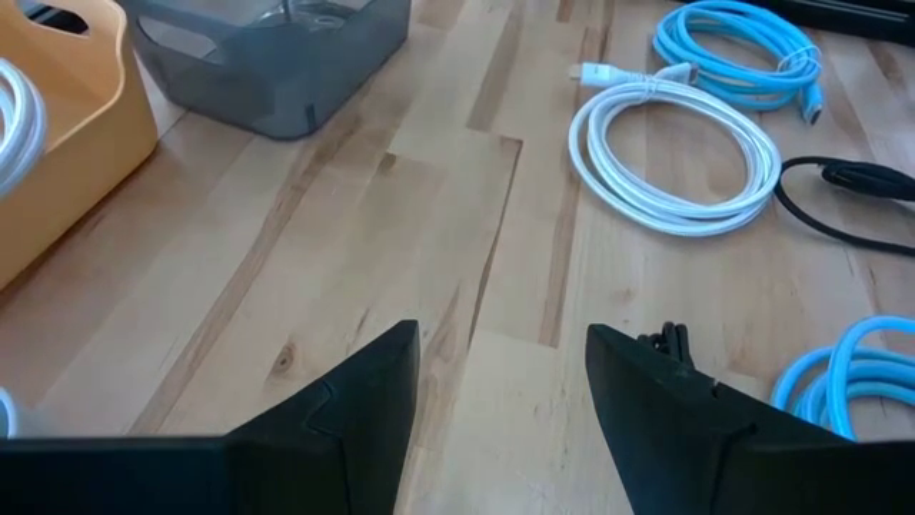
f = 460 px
Relative to the gripper, how far over to the left or right is the orange bin at 80,66?
(A) right 25.0 cm
(B) left 25.0 cm
=> B
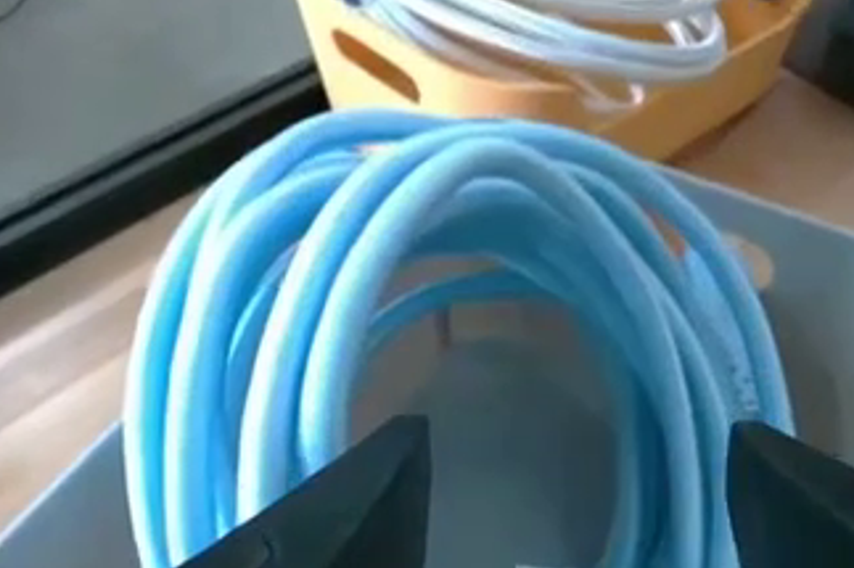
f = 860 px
Relative to the gripper, how far over to the left or right is the white bin at 485,368?
=> Left 1.6 cm.
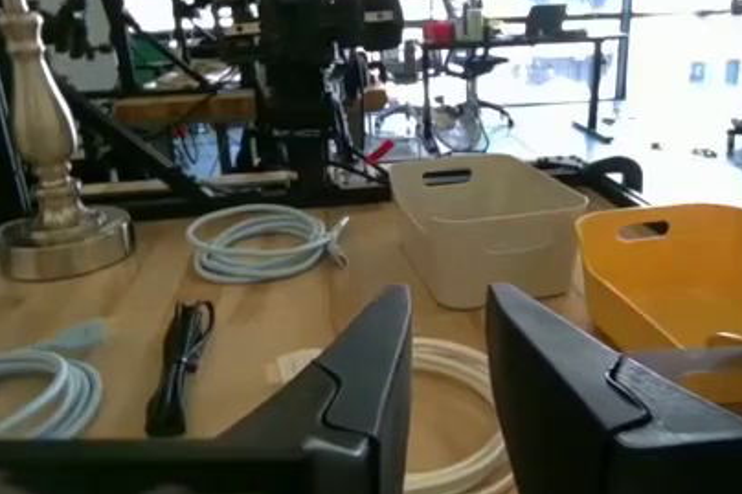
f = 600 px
Relative to the gripper, how far over to the left or right is the white bin at 515,252?
(A) left 7.7 cm
(B) right 7.7 cm
=> B
